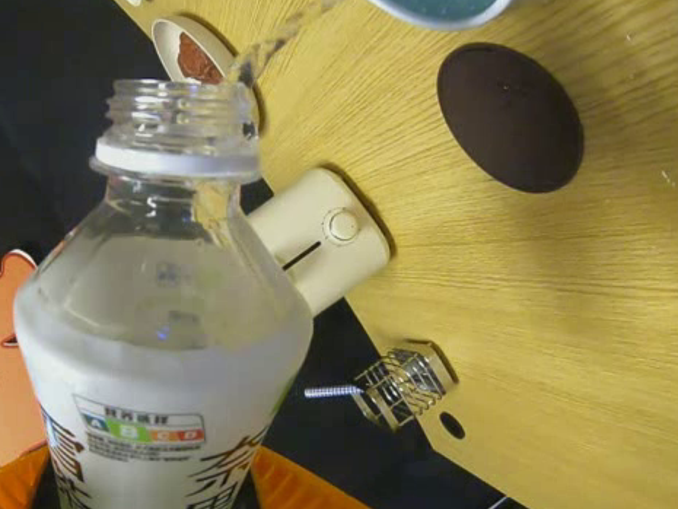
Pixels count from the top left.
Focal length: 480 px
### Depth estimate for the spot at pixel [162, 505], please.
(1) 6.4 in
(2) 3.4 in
2

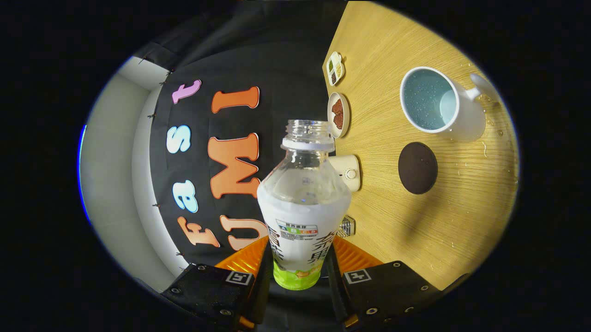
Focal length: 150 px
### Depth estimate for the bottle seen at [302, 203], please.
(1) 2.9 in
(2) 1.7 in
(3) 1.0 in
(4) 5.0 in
1

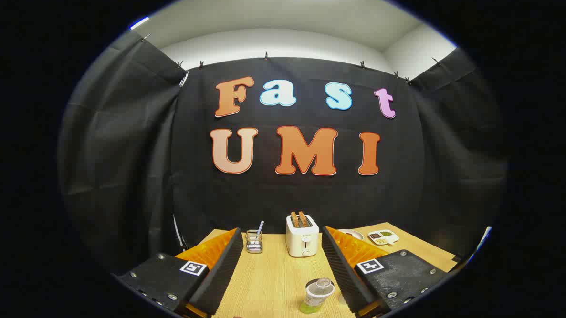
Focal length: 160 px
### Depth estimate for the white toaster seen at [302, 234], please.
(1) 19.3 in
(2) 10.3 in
1

